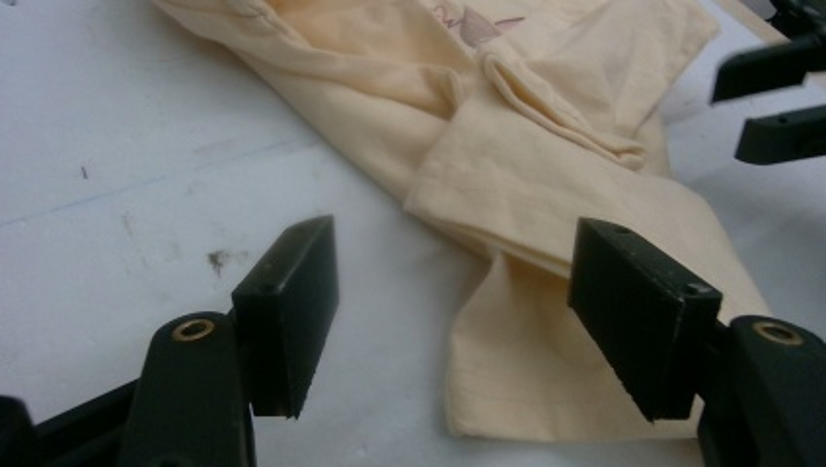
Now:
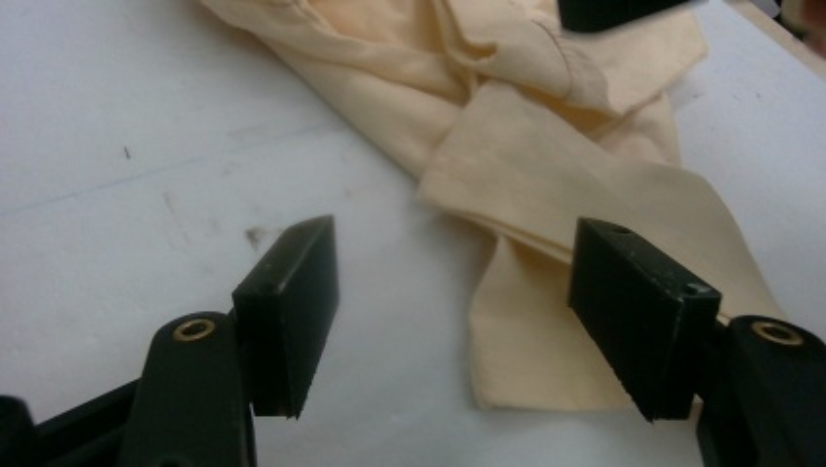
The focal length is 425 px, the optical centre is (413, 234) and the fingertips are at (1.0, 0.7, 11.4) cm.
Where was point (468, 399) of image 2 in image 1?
[438, 430]
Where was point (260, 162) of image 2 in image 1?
[226, 180]
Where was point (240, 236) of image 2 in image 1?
[202, 260]
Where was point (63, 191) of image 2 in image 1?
[12, 215]
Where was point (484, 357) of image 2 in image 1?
[461, 382]
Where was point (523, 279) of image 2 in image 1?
[510, 300]
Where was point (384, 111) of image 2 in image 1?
[359, 126]
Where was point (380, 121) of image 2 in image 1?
[356, 136]
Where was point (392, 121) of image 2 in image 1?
[368, 136]
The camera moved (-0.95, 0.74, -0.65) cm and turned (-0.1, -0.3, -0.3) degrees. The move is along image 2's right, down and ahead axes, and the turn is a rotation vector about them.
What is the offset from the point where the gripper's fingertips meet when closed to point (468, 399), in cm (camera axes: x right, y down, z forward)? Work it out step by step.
Same point in image 1: (438, 430)
Lens distortion: small
With the camera's turn undone = (438, 430) rotated by (0.1, 0.3, 0.3) degrees = (439, 429)
Parallax in y = 429 − 399 = 30 px
Pixels from centre = 429 − 234 = 195 px
Depth = (focal length × move down − pixels from centre × move ahead) ÷ parallax = (425 × 0.74 − 195 × (-0.65)) ÷ 30 = (314.5 − (-126.75)) ÷ 30 = 441.25 ÷ 30 = 14.7 cm
Right of the camera = (x − centre x) × depth ÷ focal length = (468 − 413) × 14.7 ÷ 425 = 1.9 cm
Down from the camera = (y − centre y) × depth ÷ focal length = (399 − 234) × 14.7 ÷ 425 = 5.7 cm
From the fingertips = (right, down, depth) − fingertips = (1.9, 5.7, 14.7) − (1.0, 0.7, 11.4) = (0.9, 5.0, 3.3) cm
Between the fingers? no
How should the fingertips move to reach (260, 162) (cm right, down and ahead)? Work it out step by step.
Same point in image 1: (226, 180)
Lens distortion: small
With the camera's turn undone = (226, 180) rotated by (0.1, 0.3, 0.3) degrees = (229, 178)
Parallax in x = 229 − 260 = -31 px
Pixels from centre = 229 − 413 = -184 px
Depth = (focal length × move right − pixels from centre × move ahead) ÷ parallax = (425 × (-0.95) − (-184) × (-0.65)) ÷ (-31) = (-403.75 − 119.6) ÷ (-31) = -523.35 ÷ (-31) = 16.9 cm
Right of the camera = (x − centre x) × depth ÷ focal length = (260 − 413) × 16.9 ÷ 425 = -6.1 cm
Down from the camera = (y − centre y) × depth ÷ focal length = (162 − 234) × 16.9 ÷ 425 = -2.9 cm
From the fingertips = (right, down, depth) − fingertips = (-6.1, -2.9, 16.9) − (1.0, 0.7, 11.4) = (-7.1, -3.6, 5.5) cm
Between the fingers? no
